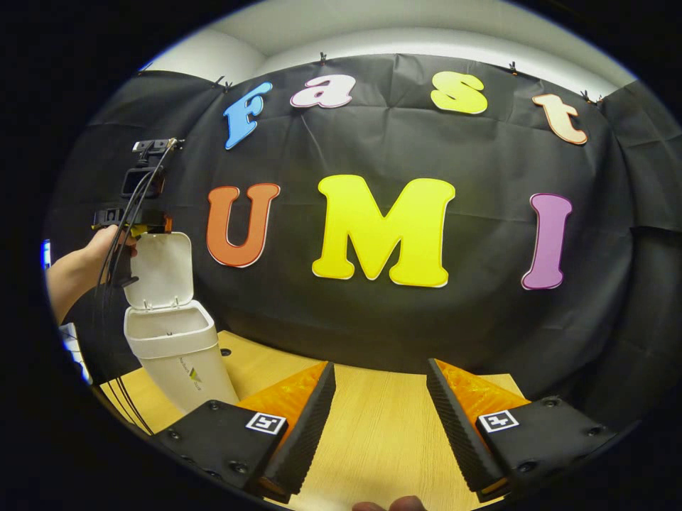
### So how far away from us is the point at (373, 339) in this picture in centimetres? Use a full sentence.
The estimated depth of the point at (373, 339) from the camera is 60.7 cm.

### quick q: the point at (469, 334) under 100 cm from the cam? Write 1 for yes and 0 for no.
1

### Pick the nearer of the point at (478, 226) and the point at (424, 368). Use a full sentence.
Of the point at (478, 226) and the point at (424, 368), the lower depth value goes to the point at (478, 226).

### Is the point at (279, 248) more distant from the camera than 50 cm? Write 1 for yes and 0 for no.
1

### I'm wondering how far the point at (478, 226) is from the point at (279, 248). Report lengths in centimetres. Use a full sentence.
The segment joining the point at (279, 248) and the point at (478, 226) has a length of 55.5 cm.

